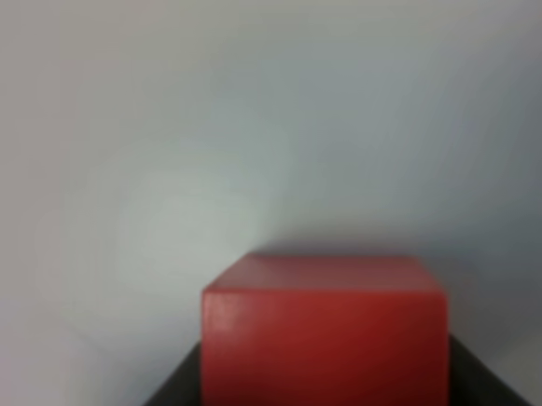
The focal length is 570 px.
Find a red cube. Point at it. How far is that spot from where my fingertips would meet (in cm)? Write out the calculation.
Where the fingertips would meet: pixel (312, 365), depth ≈ 12.0 cm
Red cube: pixel (324, 349), depth ≈ 8.6 cm
Forward = object depth − fingertip depth = 8.6 − 12.0 = -3.4 cm
Right of the fingertips ≈ 0.1 cm
Down from the fingertips ≈ -1.1 cm
Total distance = √(forward² + right² + down²) = √((-3.4)² + 0.1² + (-1.1)²) = 3.6 cm
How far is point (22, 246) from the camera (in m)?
0.127
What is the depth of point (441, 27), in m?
0.118
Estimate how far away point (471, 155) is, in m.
0.120
